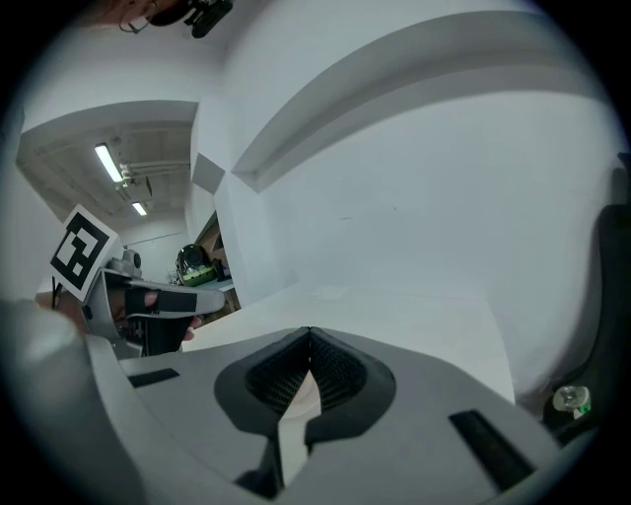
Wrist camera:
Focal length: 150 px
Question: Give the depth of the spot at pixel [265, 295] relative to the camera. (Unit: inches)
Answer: 35.6 inches

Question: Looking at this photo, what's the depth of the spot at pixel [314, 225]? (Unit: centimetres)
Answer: 63.9 centimetres

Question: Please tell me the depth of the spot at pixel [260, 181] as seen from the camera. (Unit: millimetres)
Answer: 831 millimetres

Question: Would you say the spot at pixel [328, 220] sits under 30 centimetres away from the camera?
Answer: no

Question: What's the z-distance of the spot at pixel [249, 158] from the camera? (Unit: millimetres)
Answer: 674 millimetres

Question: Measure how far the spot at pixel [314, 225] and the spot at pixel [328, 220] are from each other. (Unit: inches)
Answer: 3.3 inches

